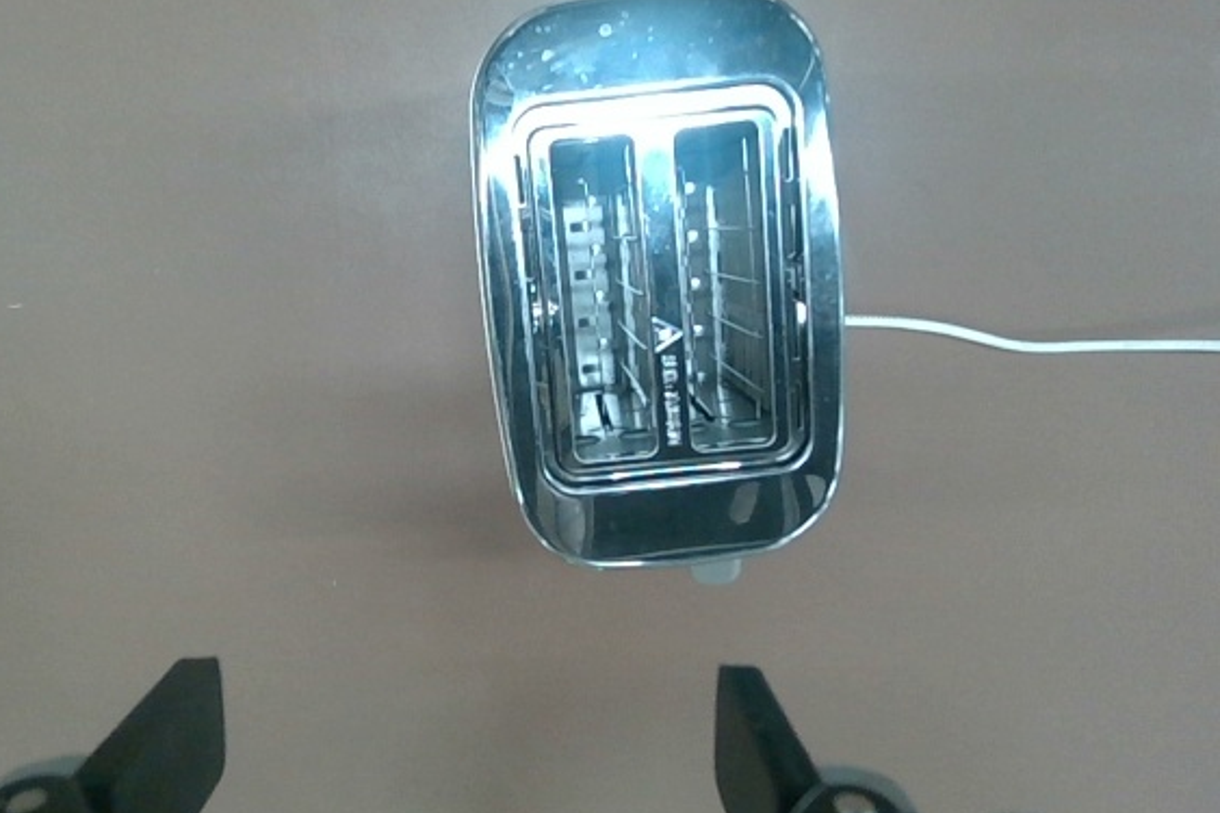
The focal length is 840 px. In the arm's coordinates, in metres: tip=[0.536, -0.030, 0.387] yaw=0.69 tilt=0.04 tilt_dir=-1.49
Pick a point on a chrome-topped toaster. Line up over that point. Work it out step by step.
Chrome-topped toaster: pixel (657, 365)
Going straight down, the gripper lands at: (513, 443)
Offset right in the image ≈ 0.063 m
Offset up in the image ≈ 0.035 m
Image right, in the arm's axes = (cos(yaw), sin(yaw)) = (cos(0.69), sin(0.69)) = (0.771, 0.637)
Image up, in the arm's axes = (-sin(yaw), cos(yaw)) = (-0.637, 0.771)
Move = offset right · image right + offset up · image up = 0.063 · (0.771, 0.637) + 0.035 · (-0.637, 0.771) = (0.026, 0.067) m
Target = tip + move = (0.536, -0.030) + (0.026, 0.067) = (0.562, 0.037) m
Distance to move = √(0.026² + 0.067²) = 0.072 m
Lined up to begin with (within 0.02 m)? 0.072 ≥ 0.02, so no
